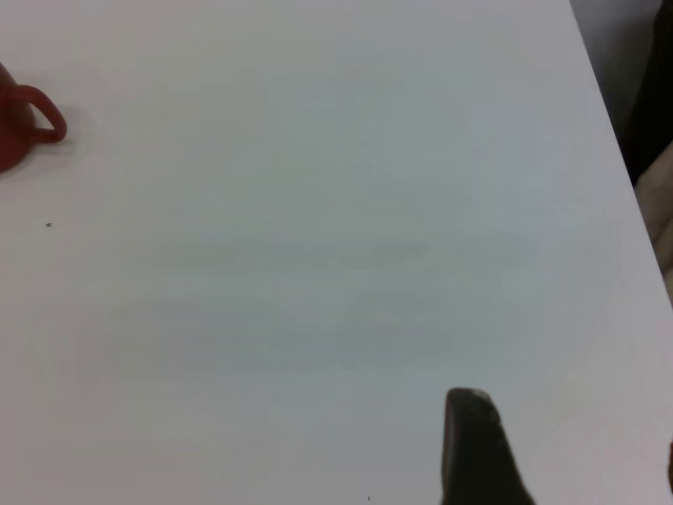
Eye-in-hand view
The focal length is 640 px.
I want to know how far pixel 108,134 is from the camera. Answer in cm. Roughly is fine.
57 cm

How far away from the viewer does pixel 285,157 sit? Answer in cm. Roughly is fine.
55 cm

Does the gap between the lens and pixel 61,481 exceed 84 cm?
no

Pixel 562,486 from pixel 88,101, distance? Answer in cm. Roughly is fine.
50 cm

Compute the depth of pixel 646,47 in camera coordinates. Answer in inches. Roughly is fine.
41 in

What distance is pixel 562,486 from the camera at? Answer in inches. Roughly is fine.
16 in

